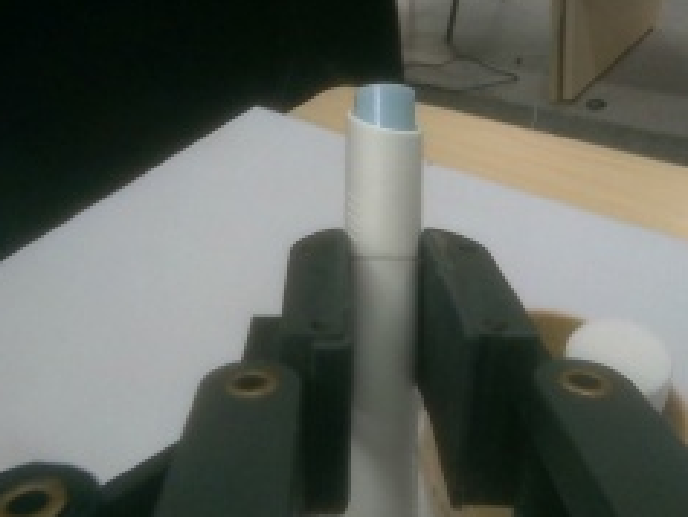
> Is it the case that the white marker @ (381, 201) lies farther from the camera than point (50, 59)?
no
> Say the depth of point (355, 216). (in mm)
88 mm
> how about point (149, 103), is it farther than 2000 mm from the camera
no
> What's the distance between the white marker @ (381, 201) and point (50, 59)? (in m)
0.963 m
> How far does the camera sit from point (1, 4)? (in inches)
32.5 in
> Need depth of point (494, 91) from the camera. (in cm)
189.5 cm
